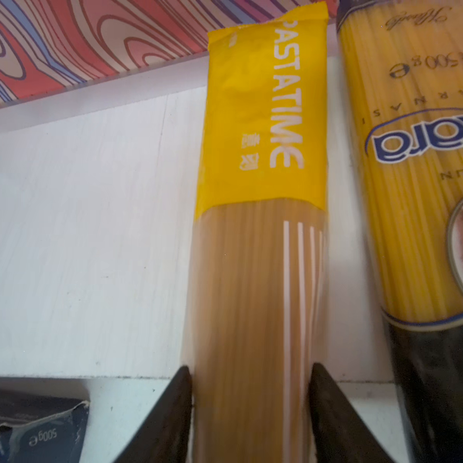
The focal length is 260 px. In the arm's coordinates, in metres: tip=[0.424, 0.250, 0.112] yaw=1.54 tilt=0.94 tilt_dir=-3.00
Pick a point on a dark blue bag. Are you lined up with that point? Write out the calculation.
Dark blue bag: at (452, 160)
Going straight down, the gripper lands at: (251, 379)
Error right in the image ≈ 0.091 m
Error up in the image ≈ 0.081 m
Image right, in the arm's axes = (cos(yaw), sin(yaw)) = (cos(1.54), sin(1.54)) = (0.031, 1.000)
Image up, in the arm's axes = (-sin(yaw), cos(yaw)) = (-1.000, 0.031)
Move = error right × image right + error up × image up = 0.091 × (0.031, 1.000) + 0.081 × (-1.000, 0.031) = (-0.078, 0.094) m
New position = tip + move = (0.424, 0.250) + (-0.078, 0.094) = (0.346, 0.344) m
Distance to move = √((-0.078)² + 0.094²) = 0.122 m
Lined up (within 0.02 m)? 0.122 ≥ 0.02, so no
